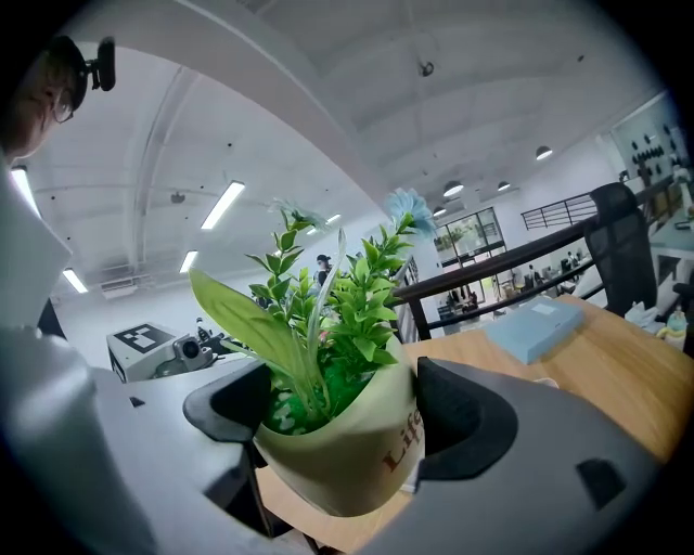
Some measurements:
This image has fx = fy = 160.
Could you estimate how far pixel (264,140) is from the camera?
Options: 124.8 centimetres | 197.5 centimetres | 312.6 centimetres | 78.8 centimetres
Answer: 197.5 centimetres
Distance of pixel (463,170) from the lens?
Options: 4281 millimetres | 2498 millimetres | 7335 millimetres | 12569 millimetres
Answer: 4281 millimetres
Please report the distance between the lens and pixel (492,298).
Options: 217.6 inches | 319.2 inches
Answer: 217.6 inches
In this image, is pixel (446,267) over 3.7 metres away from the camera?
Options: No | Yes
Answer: Yes
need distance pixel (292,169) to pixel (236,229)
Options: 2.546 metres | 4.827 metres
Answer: 2.546 metres
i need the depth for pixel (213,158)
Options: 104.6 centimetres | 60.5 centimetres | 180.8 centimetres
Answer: 180.8 centimetres
